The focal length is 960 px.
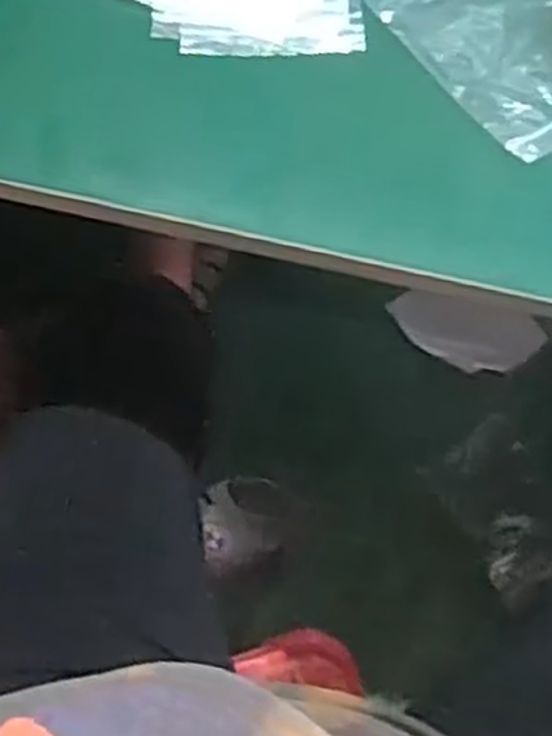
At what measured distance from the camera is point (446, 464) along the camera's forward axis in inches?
50.51

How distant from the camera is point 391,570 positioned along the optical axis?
1.294 meters

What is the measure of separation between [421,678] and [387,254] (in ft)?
2.884

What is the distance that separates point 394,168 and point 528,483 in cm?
86.2

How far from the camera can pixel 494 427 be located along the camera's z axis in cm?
128.5

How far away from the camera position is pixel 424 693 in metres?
1.263

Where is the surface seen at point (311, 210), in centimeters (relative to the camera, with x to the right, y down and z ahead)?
(1.9, -8.5, 51.0)

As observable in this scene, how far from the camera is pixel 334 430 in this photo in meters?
1.317

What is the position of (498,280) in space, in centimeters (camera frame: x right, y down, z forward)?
(11.5, -4.7, 50.5)

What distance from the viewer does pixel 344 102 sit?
500 mm

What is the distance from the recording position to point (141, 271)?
0.892 metres

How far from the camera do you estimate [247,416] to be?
132.5 cm

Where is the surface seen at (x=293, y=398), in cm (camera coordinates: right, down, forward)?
(2.2, 3.6, 131.8)

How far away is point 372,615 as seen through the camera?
1.290 meters
